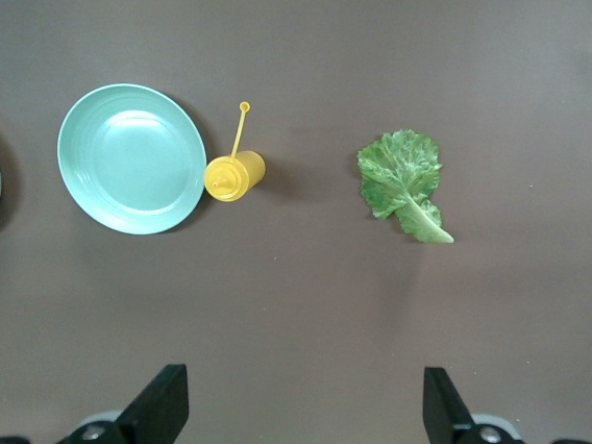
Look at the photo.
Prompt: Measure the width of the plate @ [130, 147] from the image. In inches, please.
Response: ~7.7 in

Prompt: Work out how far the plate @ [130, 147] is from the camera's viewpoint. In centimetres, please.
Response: ~55.0 cm

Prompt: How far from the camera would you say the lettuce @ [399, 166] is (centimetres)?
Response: ~54.6 cm

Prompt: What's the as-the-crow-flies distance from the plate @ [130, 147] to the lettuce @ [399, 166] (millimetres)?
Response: ~368 mm

